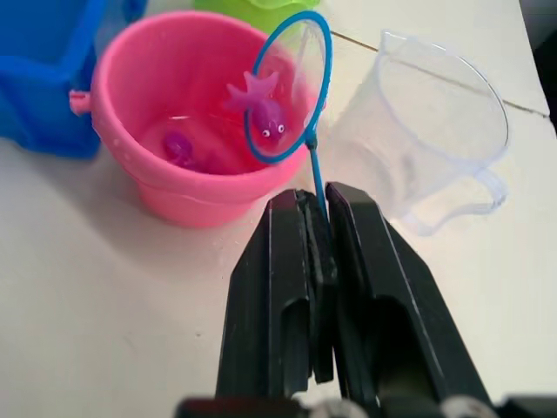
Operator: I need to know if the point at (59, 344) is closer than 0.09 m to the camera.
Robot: No
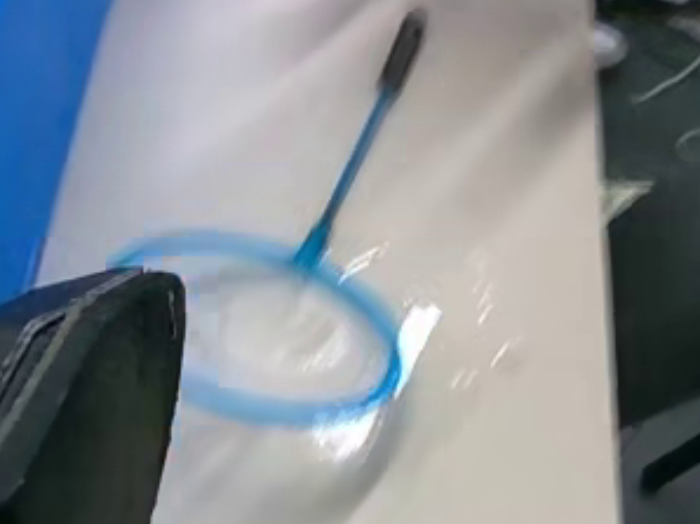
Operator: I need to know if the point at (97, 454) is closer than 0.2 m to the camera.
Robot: Yes
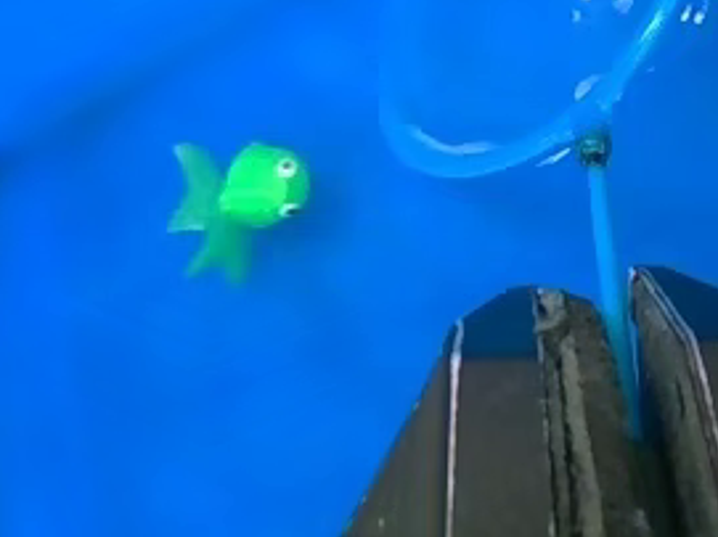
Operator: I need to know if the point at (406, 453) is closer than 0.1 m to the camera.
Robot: Yes
